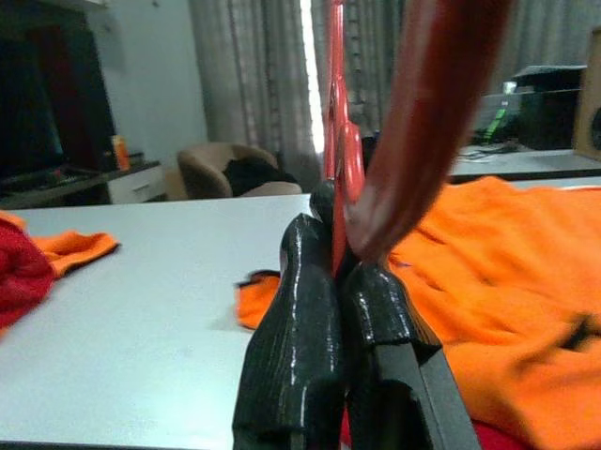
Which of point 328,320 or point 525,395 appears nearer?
point 328,320

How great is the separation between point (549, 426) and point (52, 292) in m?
0.54

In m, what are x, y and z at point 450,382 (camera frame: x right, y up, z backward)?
(0.024, -0.026, -0.063)

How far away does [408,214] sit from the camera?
6.2cm

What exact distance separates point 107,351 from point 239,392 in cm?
36.1

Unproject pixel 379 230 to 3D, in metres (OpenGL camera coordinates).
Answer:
(0.013, -0.001, -0.063)

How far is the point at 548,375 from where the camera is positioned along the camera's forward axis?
0.21 metres

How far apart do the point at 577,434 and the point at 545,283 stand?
0.12m

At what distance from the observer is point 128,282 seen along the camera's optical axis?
0.50m

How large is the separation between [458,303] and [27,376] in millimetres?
375

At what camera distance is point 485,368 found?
0.21 meters

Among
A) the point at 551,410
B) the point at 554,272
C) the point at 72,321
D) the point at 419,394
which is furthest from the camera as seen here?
the point at 72,321

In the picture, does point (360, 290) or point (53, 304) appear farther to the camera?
point (53, 304)

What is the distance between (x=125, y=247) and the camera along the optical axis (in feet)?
2.07

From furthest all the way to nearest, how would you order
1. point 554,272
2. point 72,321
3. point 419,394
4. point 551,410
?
point 72,321
point 554,272
point 551,410
point 419,394

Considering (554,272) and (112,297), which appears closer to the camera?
(554,272)

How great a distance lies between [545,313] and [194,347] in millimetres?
285

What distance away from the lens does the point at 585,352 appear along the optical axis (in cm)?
22.6

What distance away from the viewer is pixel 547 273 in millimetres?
293

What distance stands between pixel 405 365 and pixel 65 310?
19.20 inches

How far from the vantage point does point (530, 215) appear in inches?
15.31

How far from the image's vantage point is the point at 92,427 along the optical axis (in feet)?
0.91

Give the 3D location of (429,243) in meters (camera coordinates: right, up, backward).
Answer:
(0.135, -0.020, -0.404)
